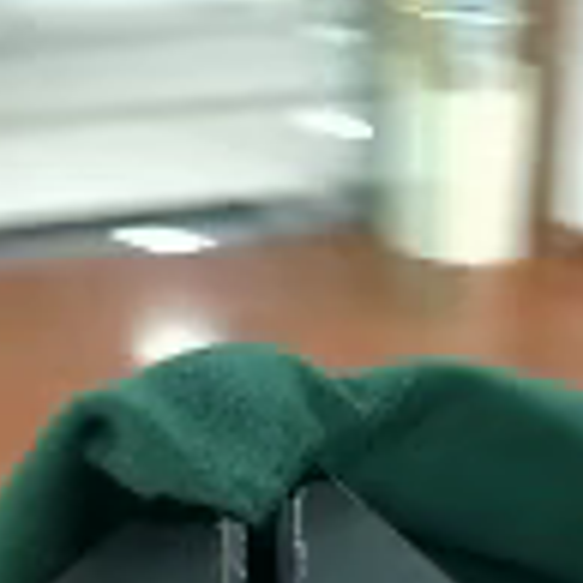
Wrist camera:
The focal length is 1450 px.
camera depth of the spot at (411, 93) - 1.47 meters
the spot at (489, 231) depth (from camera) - 1.52 meters
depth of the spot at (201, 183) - 1.51 meters
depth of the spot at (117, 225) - 1.51 meters
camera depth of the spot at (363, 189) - 1.53 meters
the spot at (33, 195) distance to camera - 1.49 meters
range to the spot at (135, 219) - 1.51 meters
